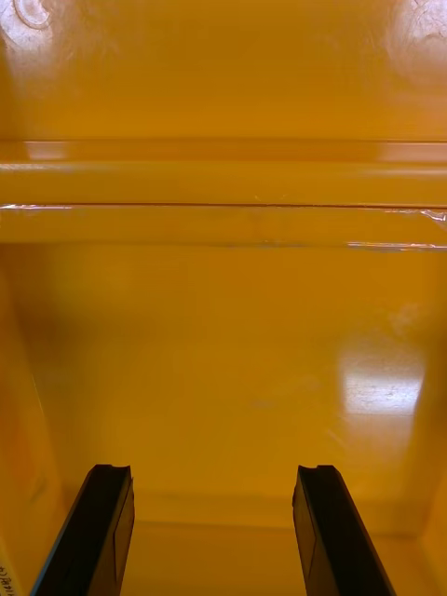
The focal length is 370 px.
**Tell me the distance between the camera and point <232, 306>. Use cm.**
22.3 cm.

**Tell me the distance between the camera and point <113, 370>. Use cm.**
24.8 cm.

**Tell me the distance between the camera and point <340, 75>. Use cm.**
16.9 cm.

**Tell me the distance between the camera and point <114, 350>. Use cm.**
24.1 cm.

**Tell me the distance between the camera and point <298, 209>. Use cm.**
13.1 cm.

**Tell me the distance between the camera and point <381, 61>. Use cm.**
16.6 cm.

**Give the depth of point <32, 353> relative to the camera. Use cm.**
24.6 cm.

